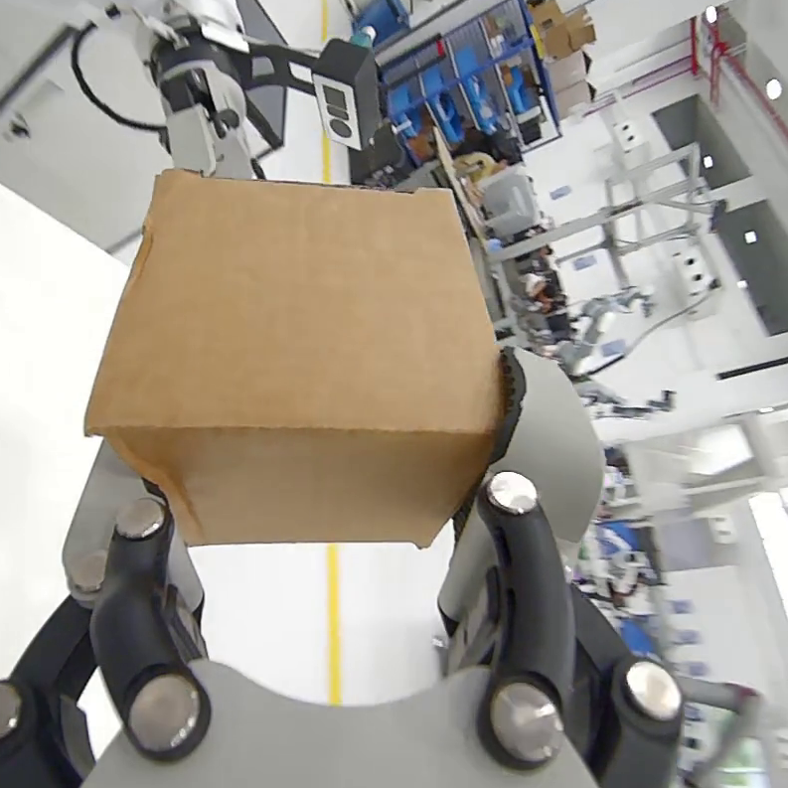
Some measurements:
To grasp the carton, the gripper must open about 8 cm.
